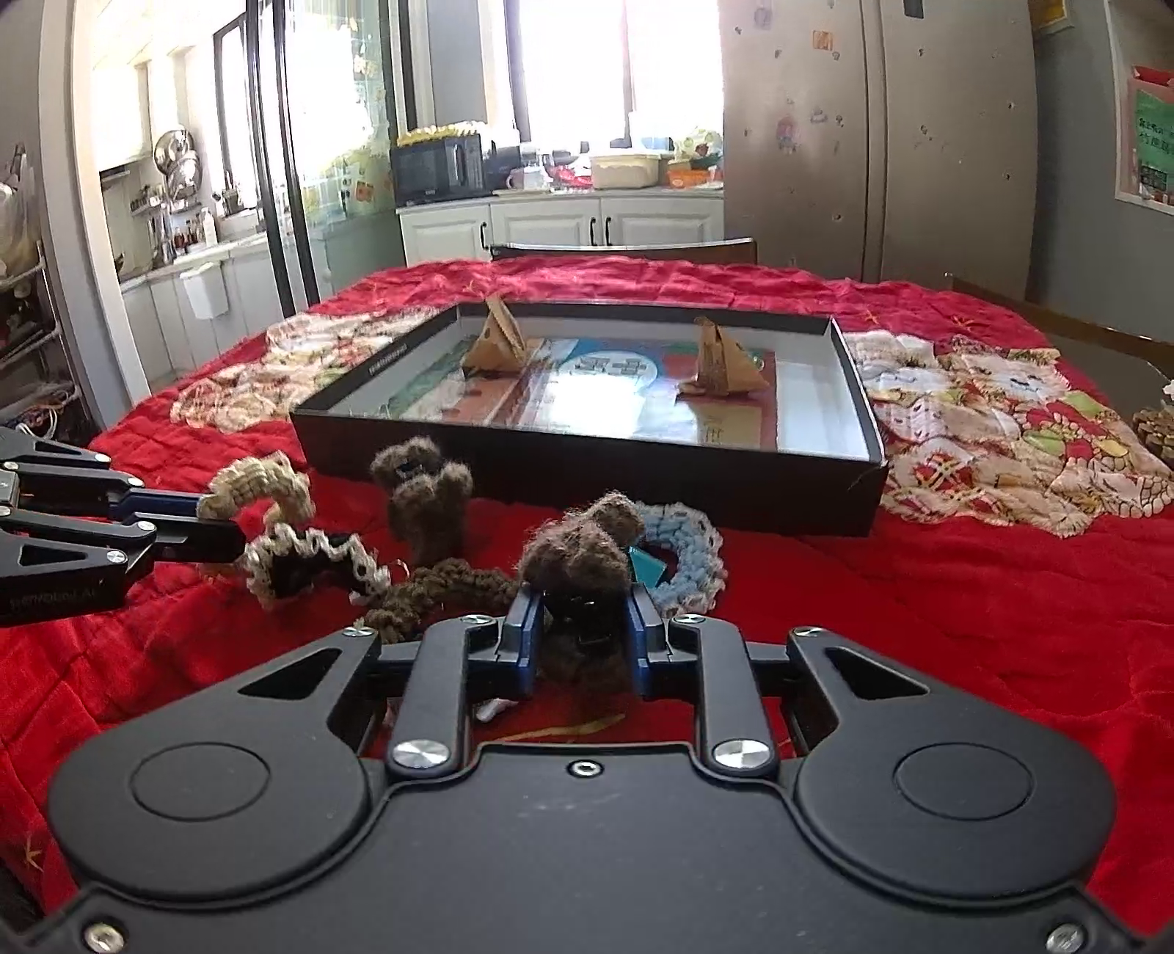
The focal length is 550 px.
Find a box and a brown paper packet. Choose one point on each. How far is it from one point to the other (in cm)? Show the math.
Box: pixel (805, 478), depth ≈ 22.0 cm
Brown paper packet: pixel (499, 349), depth ≈ 38.5 cm
Difference in the image plane ≈ 17.8 cm
Depth difference = 38.5 - 22.0 = 16.5 cm
Total distance = sqrt(difference in the image plane^2 + depth difference^2) = sqrt(17.8^2 + 16.5^2) = 24.3 cm
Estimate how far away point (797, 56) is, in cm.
105.0
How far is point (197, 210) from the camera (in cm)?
290.3
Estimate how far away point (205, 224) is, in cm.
284.1
